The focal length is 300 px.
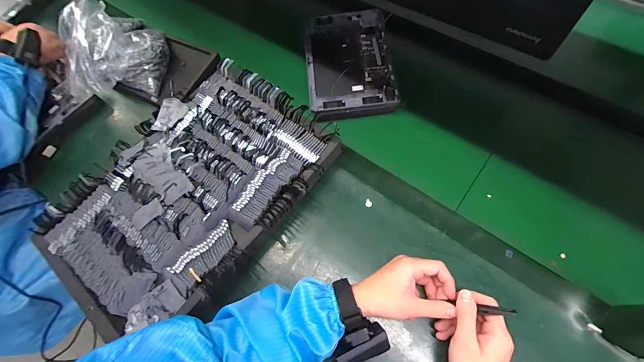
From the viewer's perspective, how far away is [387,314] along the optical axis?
0.37 meters

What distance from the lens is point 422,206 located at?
1.535 ft

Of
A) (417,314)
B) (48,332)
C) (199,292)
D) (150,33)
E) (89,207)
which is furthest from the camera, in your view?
(48,332)

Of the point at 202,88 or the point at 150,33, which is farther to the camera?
the point at 150,33

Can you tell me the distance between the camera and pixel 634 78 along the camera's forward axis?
67.5 centimetres

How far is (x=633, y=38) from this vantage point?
66.2 centimetres

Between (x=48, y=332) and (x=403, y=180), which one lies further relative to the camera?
(x=48, y=332)

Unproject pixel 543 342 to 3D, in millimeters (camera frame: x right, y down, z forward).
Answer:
(286, 207, 380)

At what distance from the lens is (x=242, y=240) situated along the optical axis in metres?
0.44

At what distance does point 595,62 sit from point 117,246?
107.4 cm

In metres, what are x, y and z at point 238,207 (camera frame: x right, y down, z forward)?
(-0.126, 0.040, 0.458)

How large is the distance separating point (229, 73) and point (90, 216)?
1.084 feet

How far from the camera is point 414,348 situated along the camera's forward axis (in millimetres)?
392

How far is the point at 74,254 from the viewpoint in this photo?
454mm

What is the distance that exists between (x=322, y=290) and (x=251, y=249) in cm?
13.0

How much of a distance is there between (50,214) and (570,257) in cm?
78.0

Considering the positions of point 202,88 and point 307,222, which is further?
point 202,88

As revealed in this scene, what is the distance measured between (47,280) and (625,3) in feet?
4.49

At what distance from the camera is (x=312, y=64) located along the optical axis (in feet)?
2.00

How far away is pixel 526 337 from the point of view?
38.6cm

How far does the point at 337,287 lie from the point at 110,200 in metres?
0.38

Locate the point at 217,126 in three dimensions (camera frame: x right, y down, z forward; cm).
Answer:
(-17.8, -9.4, 52.1)

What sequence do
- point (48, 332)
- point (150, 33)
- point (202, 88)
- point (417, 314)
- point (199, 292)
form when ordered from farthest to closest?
point (48, 332) > point (150, 33) > point (202, 88) > point (199, 292) > point (417, 314)
